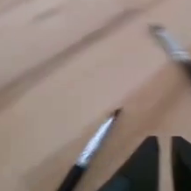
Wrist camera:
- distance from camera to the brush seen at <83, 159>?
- It's 15.5 centimeters away.
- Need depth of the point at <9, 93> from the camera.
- I'd estimate 18.4 centimeters.
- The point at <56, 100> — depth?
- The point at <56, 100> sits about 17.7 centimeters away.
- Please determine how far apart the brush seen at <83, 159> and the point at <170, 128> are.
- Around 5.1 centimeters.
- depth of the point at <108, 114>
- I'd say 16.8 centimeters.
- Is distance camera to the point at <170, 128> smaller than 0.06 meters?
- No.
